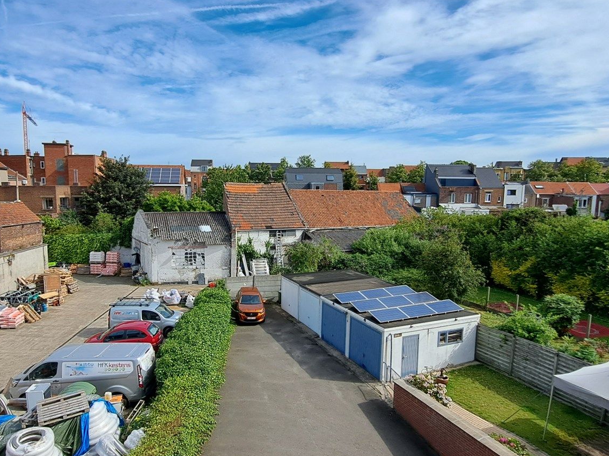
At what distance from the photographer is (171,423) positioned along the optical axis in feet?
29.5

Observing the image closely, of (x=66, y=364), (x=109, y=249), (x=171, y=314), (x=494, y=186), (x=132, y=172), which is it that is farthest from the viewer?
(x=494, y=186)

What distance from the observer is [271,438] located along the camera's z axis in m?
10.9

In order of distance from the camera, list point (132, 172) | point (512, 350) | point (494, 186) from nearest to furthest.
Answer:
point (512, 350), point (132, 172), point (494, 186)

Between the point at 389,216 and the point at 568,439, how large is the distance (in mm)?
24991

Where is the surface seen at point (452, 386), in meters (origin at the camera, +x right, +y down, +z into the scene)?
(4.50, 4.90, 14.66)

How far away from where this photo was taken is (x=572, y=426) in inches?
497

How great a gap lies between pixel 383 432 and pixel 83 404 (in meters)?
7.17

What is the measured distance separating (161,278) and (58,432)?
1895 centimetres

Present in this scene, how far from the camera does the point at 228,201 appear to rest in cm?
2971

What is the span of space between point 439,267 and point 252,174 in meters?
50.0

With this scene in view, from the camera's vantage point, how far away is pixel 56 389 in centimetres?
1182

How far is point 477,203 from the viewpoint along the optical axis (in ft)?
214

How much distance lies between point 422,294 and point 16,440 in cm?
1366

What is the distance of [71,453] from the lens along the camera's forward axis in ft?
30.0

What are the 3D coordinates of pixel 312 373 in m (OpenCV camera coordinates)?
(0.21, 4.76, 15.14)

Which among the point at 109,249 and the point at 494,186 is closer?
the point at 109,249

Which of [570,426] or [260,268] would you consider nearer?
[570,426]

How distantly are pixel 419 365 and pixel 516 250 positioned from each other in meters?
13.6

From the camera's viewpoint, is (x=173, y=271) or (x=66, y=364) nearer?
(x=66, y=364)

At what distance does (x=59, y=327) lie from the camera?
19.4 m

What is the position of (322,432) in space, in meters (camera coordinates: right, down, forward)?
(0.41, 5.04, 11.40)

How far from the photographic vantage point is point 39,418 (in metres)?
9.36
